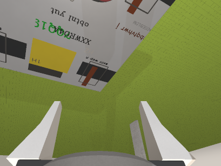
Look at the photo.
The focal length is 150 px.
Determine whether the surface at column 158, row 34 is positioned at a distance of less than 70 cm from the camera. No
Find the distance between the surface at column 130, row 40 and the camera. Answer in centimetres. Approx. 38.8 cm
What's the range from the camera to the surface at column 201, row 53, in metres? Approx. 1.430 m
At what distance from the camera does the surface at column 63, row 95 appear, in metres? Approx. 1.704 m
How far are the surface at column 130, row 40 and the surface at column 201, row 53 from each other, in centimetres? Approx. 129.9 cm
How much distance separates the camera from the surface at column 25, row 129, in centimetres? Approx. 233.6 cm
